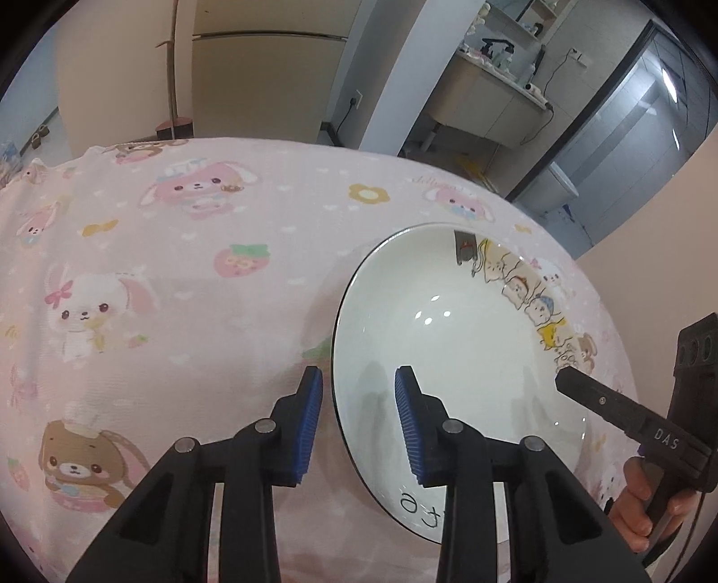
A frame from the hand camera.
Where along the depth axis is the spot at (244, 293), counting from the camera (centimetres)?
14.3

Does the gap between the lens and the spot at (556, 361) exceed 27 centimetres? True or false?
false

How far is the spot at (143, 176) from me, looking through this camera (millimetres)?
152

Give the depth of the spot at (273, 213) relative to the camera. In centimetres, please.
17.3

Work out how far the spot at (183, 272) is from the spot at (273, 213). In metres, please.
0.072

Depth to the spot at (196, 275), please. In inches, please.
5.4

